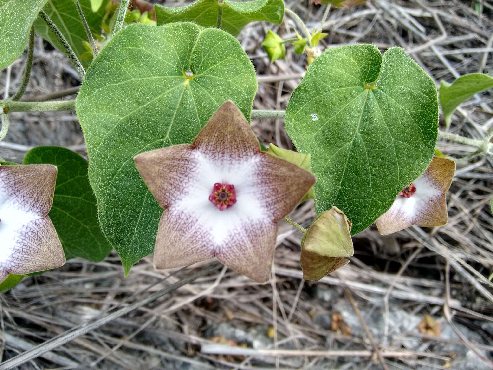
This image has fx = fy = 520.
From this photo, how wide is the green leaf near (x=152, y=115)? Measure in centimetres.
6.0
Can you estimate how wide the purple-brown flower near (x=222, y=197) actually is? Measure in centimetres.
5.2
